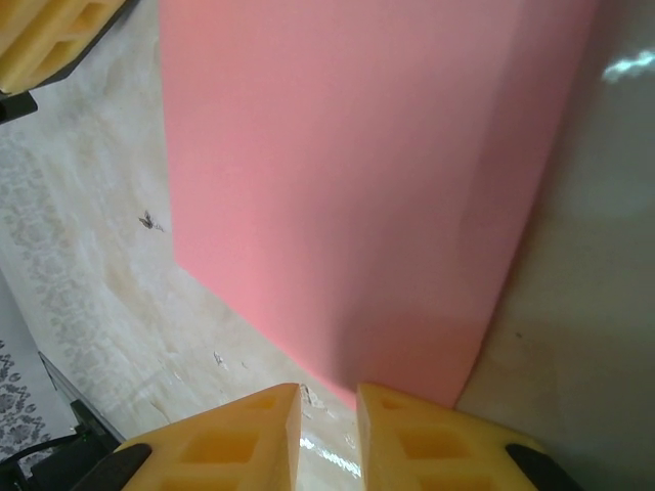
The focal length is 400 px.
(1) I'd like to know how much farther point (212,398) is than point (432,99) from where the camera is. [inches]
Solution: 4.0
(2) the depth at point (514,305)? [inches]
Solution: 2.3
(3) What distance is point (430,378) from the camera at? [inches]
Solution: 2.9
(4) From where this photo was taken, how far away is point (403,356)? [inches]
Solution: 3.1
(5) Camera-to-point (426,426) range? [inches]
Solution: 2.7
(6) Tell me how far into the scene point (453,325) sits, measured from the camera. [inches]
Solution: 2.6
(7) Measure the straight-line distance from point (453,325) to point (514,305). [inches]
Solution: 0.5
